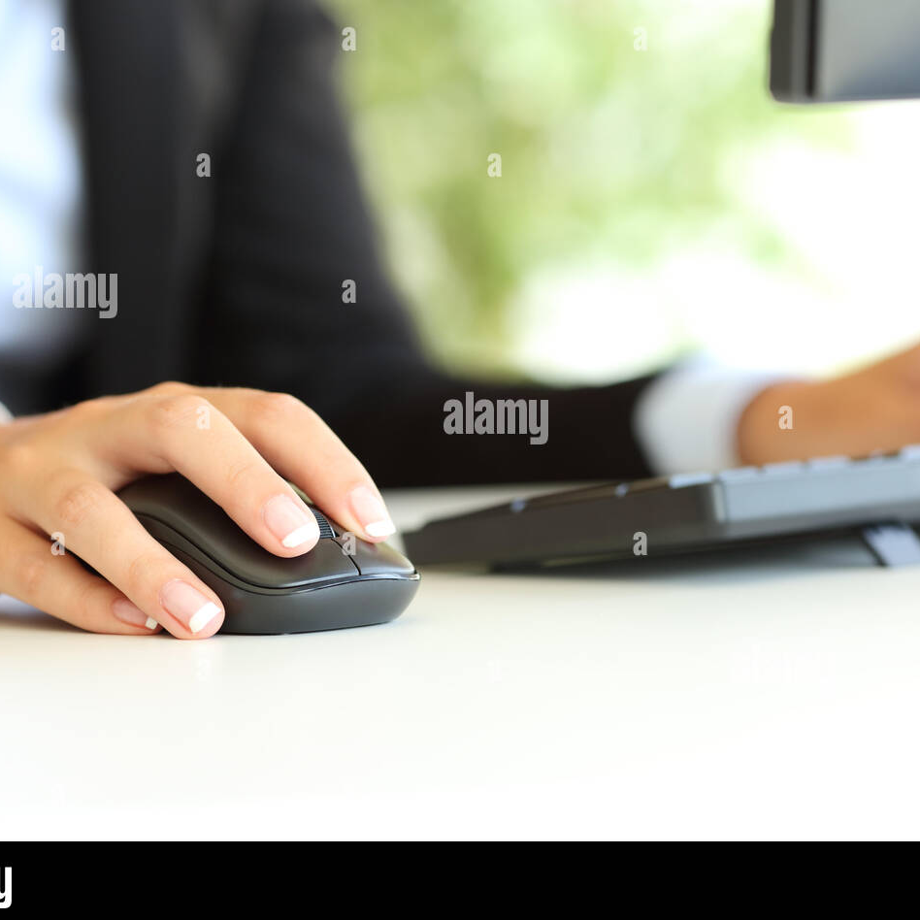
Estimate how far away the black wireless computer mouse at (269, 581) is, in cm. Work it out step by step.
Endpoints: (129, 509), (419, 576)
Actual size ≈ 8.5 cm
Size in pixels = √((419 − 129)² + (576 − 509)²) = 298 px
Focal length ≈ 3460 px
Depth = focal length × actual size ÷ size in pixels = 3460 × 8.5 ÷ 298 = 98.7 cm
